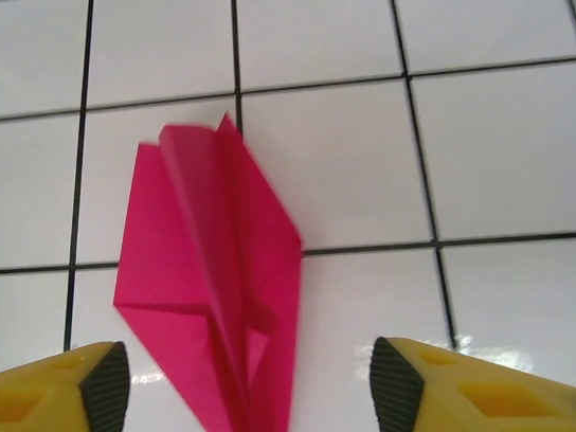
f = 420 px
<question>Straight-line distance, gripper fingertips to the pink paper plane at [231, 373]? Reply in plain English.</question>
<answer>Straight-line range from the fingertips to the pink paper plane at [231, 373]: 0.109 meters.</answer>
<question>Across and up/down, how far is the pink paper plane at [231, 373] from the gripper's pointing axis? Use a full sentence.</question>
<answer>Aligning the claw with the pink paper plane at [231, 373] in gripper coordinates takes 0.007 meters to the left and 0.083 meters down.</answer>
